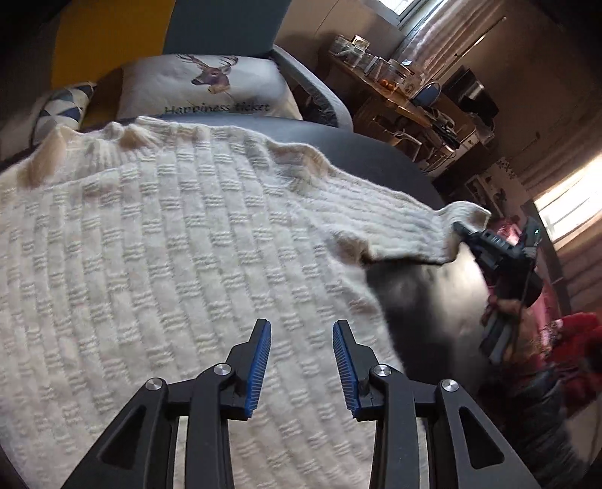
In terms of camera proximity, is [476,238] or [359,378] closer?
[359,378]

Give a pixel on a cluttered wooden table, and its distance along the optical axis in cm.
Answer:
(395, 94), 88.4 cm

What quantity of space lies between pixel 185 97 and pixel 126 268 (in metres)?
0.483

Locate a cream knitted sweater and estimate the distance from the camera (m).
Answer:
(181, 241), 0.164 m

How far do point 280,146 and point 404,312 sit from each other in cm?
24.7

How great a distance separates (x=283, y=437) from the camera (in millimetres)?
135

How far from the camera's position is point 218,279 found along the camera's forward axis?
0.167 meters

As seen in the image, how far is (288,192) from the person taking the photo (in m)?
0.239

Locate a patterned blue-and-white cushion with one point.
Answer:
(64,105)

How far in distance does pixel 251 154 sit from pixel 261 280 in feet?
0.475

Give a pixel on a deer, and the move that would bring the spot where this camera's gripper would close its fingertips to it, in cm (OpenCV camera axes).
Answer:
[211,87], offset (-21.4, -46.2, 28.5)

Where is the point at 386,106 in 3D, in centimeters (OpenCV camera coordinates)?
(36.3, -64.7, 75.5)

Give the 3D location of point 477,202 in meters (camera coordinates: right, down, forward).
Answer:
(1.917, -0.633, 1.879)

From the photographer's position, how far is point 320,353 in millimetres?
181

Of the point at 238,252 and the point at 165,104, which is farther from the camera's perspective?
the point at 165,104

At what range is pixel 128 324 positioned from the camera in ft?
0.402

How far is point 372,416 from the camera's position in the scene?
0.065 meters

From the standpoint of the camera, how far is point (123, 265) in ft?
0.441

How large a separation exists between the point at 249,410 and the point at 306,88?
70.7 cm

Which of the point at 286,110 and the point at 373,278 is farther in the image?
the point at 286,110

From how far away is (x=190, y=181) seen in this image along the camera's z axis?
18.9cm
